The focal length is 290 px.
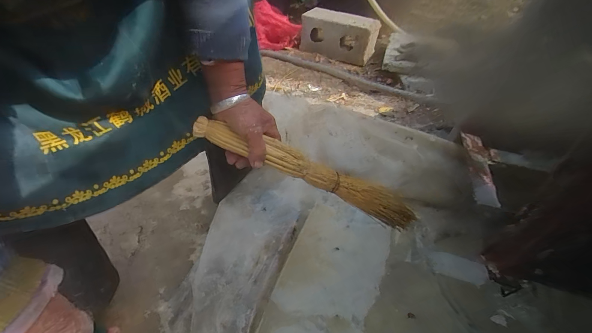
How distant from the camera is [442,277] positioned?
698 millimetres

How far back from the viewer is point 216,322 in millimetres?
560

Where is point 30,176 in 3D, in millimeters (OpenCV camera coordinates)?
(-303, 11, 328)

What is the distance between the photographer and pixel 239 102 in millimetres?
398

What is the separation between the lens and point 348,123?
3.017 feet

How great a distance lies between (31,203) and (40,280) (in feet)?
0.361

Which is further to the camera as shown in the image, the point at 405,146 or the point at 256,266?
the point at 405,146

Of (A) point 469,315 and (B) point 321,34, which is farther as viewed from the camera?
(B) point 321,34

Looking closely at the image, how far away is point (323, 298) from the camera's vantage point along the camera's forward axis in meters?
0.670

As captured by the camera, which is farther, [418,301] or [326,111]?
[326,111]

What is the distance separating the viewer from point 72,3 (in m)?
0.321

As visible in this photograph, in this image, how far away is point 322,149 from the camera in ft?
3.031

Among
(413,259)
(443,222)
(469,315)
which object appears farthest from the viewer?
(443,222)

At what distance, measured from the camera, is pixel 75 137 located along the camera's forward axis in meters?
0.368

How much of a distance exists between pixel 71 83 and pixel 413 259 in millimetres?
774

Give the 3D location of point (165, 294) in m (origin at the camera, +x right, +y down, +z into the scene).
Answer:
(-0.298, 0.292, 0.653)

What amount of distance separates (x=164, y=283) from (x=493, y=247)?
0.694m

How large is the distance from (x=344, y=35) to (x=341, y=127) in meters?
0.747

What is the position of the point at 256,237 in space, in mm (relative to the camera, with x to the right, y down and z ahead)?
(-99, 175, 709)

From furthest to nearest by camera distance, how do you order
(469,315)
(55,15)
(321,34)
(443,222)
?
1. (321,34)
2. (443,222)
3. (469,315)
4. (55,15)

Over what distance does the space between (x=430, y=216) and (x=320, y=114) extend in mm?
453

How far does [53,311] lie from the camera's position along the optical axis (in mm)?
275

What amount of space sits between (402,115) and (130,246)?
1.062 m
